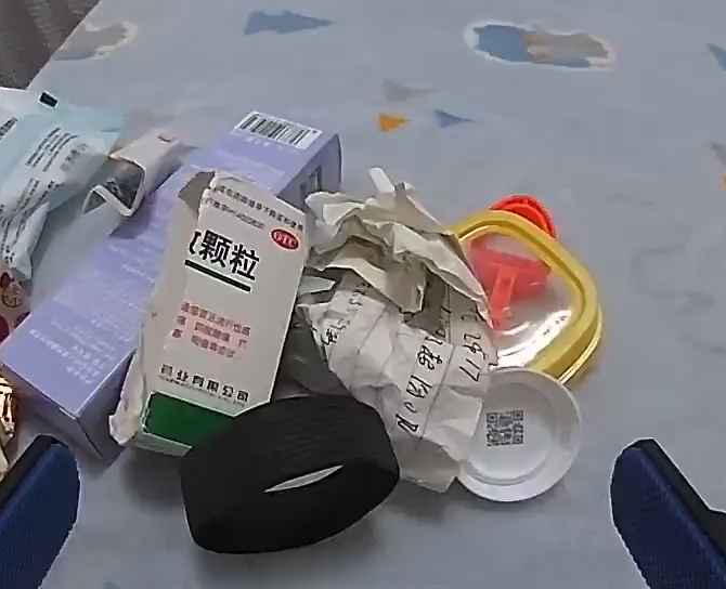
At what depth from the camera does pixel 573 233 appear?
266mm

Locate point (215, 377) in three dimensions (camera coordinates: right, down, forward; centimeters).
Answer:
(-4.1, 2.3, 18.0)

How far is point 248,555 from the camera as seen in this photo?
0.604 ft

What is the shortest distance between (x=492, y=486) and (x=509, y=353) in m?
0.05

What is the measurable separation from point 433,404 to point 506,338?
62 millimetres

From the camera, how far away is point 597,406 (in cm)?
21.4

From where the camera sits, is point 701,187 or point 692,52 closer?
point 701,187

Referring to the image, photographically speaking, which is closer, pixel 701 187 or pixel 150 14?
pixel 701 187

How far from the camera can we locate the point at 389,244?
17.6cm

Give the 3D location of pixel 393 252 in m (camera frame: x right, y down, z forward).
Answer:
(0.008, -0.011, 0.172)

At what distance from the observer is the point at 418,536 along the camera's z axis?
0.617 ft

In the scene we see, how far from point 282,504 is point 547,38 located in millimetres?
318

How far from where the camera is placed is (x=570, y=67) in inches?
13.77

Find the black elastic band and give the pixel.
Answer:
[289,472]

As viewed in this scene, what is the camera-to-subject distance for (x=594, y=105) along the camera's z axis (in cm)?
32.5

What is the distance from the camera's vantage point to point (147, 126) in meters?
0.32

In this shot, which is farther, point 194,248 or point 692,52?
point 692,52

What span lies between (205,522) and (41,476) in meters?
0.07
